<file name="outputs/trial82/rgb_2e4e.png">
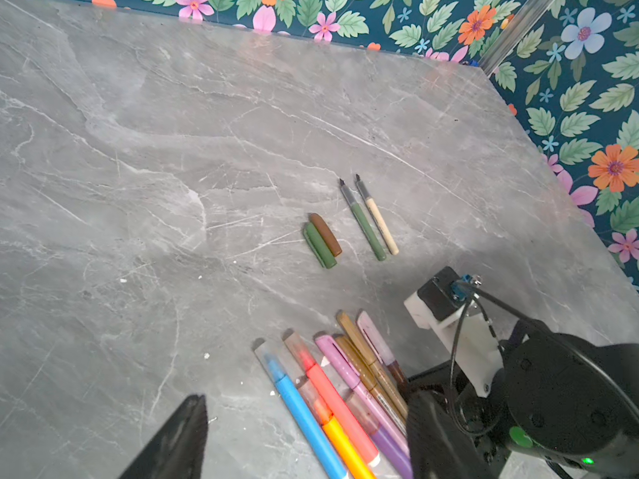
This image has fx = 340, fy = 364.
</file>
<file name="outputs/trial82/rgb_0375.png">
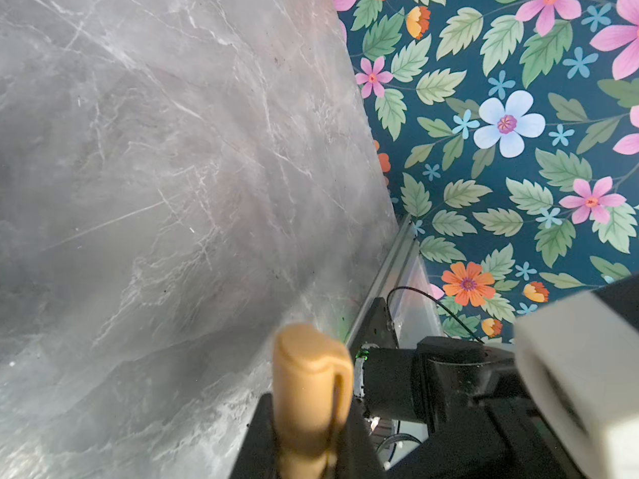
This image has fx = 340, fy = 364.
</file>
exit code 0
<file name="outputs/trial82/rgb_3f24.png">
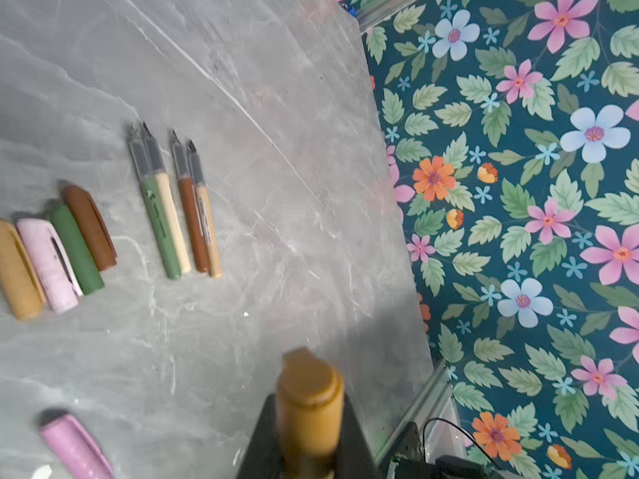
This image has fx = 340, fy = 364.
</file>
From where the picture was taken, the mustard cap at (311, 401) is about 0.062 m away.
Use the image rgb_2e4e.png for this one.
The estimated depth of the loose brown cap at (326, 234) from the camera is 0.421 m.
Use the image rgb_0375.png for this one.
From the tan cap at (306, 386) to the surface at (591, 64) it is 0.549 m.
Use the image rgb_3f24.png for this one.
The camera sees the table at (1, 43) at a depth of 0.211 m.
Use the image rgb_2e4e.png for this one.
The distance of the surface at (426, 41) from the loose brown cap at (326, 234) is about 0.582 m.
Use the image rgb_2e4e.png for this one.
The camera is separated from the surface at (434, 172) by 0.574 m.
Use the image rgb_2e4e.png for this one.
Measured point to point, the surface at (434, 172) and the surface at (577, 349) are 0.422 m apart.
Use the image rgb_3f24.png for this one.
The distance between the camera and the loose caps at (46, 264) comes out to 0.206 m.
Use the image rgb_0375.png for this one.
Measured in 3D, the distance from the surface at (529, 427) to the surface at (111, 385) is 0.187 m.
